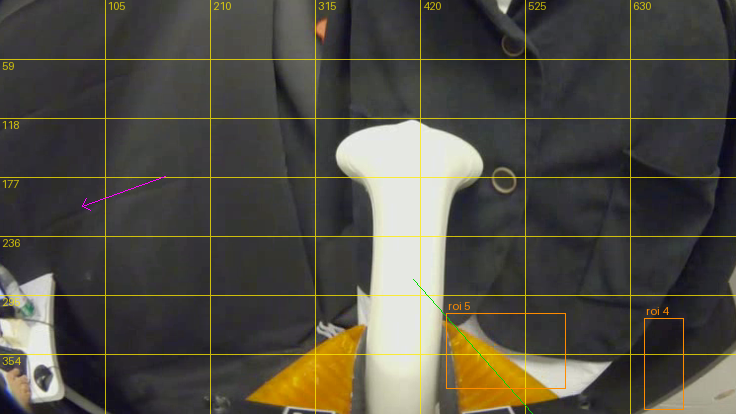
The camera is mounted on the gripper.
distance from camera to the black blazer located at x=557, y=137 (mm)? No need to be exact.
202
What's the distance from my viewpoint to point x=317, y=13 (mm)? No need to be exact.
731
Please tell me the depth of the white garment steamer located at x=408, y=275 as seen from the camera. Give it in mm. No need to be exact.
127
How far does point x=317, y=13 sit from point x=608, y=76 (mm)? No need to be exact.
838
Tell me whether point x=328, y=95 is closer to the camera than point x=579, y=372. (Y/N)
N.
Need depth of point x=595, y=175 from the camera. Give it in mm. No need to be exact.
191
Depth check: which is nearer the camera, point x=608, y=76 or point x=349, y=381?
point x=349, y=381
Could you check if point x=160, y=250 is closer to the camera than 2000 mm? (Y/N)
Y.
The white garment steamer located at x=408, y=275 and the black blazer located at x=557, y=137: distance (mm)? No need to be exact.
172
